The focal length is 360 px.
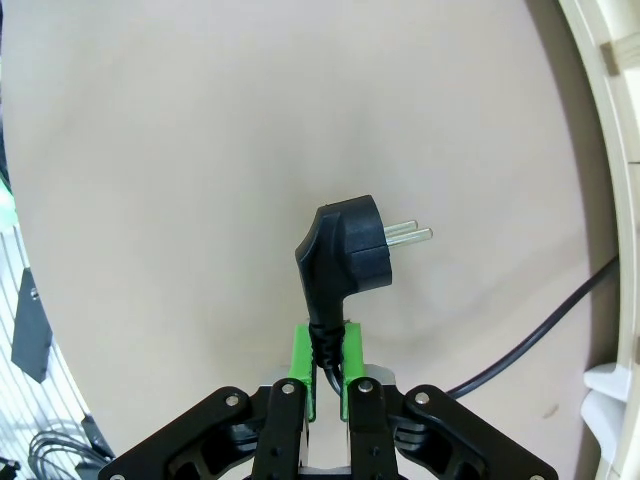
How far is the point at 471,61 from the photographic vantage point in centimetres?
19.3

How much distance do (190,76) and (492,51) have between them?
19.1 cm

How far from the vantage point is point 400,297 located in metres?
0.215

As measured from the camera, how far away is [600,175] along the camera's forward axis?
205mm

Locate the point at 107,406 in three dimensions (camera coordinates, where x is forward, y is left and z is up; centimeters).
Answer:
(22.2, 16.0, -11.9)

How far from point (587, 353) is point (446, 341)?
137 millimetres

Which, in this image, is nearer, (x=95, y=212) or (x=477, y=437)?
(x=477, y=437)

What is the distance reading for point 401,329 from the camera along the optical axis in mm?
218

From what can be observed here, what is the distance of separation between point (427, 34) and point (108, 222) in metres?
0.232

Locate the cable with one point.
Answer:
[318, 318]

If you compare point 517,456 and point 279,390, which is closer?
point 517,456

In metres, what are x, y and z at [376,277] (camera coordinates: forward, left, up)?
(0.121, -0.019, -0.010)

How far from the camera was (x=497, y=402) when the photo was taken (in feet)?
0.756

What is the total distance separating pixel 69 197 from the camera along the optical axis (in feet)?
0.654

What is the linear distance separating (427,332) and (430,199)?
8.3cm

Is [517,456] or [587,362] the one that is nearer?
[517,456]

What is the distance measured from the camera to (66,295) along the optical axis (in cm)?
20.8

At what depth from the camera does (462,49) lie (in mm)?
192
